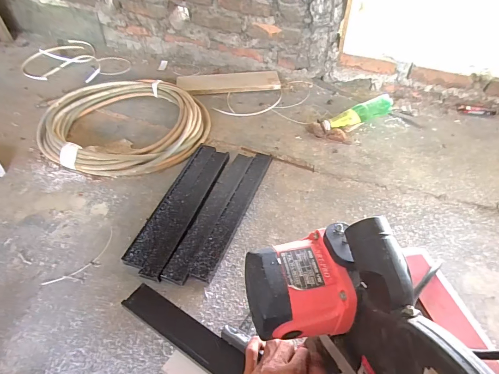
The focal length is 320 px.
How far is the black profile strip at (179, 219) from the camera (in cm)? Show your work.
Edge pixels: (210, 146), (138, 273)
Real size ≈ 34.6 cm
Size in the image = √((210 − 138)² + (273 − 146)²) = 146 px
Depth = focal length × real size ÷ size in the image = 320 × 34.6 ÷ 146 = 75.8 cm
